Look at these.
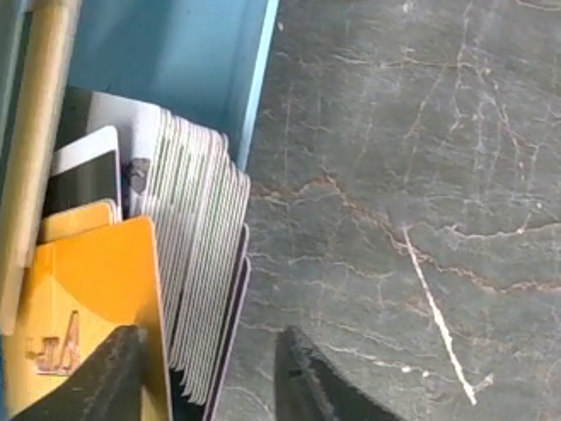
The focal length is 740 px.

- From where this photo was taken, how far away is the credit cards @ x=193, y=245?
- 0.160 m
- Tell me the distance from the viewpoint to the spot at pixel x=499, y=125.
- 0.247 m
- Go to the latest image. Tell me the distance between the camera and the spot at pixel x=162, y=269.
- 0.161 m
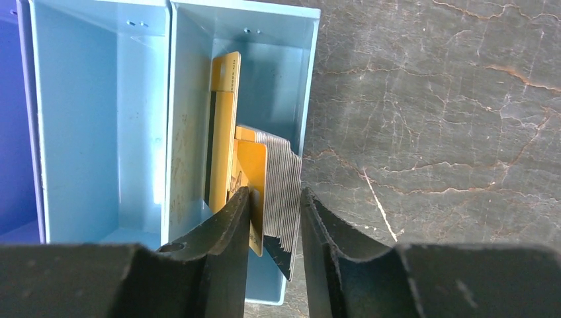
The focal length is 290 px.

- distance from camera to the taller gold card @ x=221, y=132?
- 0.174 m
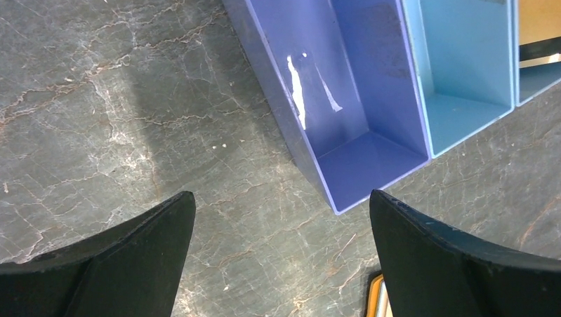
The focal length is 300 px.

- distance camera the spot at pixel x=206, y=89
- 0.207 m
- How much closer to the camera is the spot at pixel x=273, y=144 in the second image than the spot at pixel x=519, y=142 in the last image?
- 0.198 m
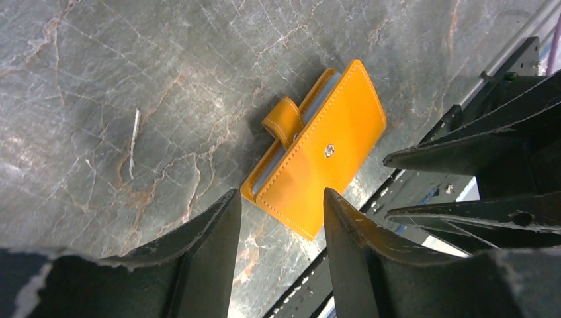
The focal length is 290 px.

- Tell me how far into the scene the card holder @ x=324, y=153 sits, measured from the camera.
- 0.175 m
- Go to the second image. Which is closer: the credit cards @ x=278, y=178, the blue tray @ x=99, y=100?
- The credit cards
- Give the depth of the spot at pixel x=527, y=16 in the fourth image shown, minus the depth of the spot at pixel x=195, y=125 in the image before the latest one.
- 0.137 m
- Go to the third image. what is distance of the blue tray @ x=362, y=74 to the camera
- 0.221 m
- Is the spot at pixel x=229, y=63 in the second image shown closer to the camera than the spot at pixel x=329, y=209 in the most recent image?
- No
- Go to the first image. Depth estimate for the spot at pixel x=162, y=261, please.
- 0.161 m
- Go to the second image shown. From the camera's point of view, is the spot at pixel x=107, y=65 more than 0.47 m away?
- No
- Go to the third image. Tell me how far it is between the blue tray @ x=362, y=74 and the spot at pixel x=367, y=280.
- 0.224 m
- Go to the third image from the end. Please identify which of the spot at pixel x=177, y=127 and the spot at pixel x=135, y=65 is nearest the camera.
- The spot at pixel x=177, y=127
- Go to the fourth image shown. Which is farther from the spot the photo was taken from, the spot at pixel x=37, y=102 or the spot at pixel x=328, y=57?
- The spot at pixel x=328, y=57
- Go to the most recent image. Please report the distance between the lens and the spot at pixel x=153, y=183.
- 0.149 m
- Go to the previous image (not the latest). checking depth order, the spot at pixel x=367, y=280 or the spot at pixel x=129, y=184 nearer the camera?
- The spot at pixel x=129, y=184
